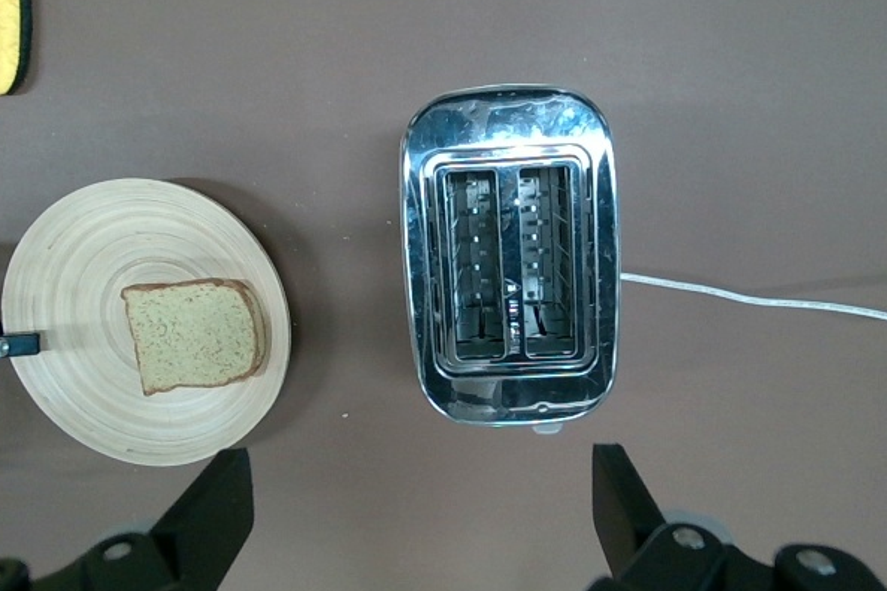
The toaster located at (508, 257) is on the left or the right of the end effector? Hmm, right.
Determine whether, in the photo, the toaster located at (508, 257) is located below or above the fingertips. In the photo, the toaster located at (508, 257) is above the fingertips.
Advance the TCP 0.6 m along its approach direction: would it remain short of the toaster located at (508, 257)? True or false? false
